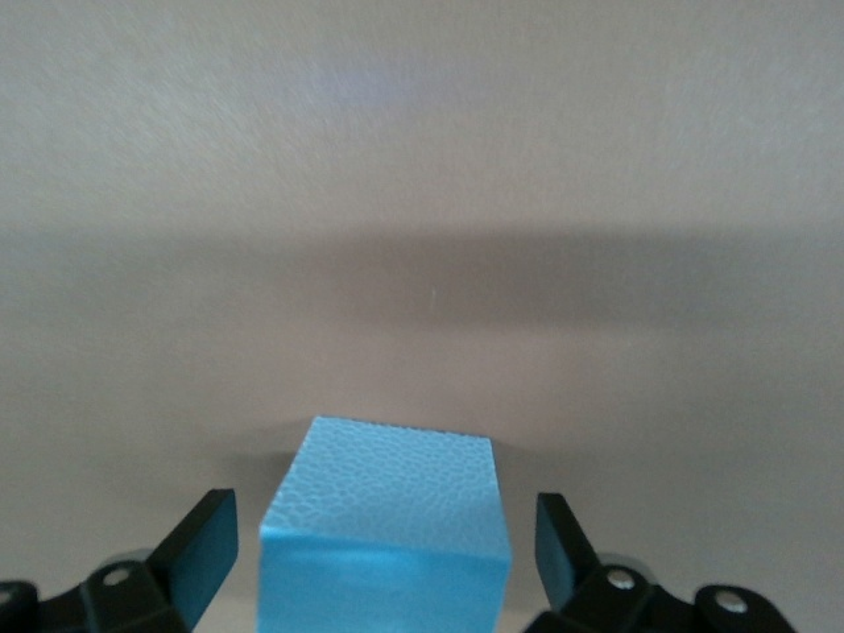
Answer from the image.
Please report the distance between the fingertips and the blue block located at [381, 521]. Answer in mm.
approx. 37 millimeters
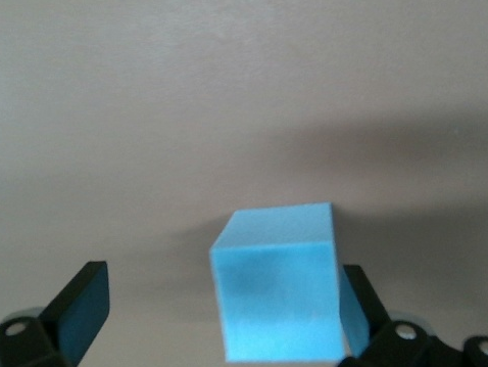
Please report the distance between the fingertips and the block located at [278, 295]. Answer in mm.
approx. 32 millimeters
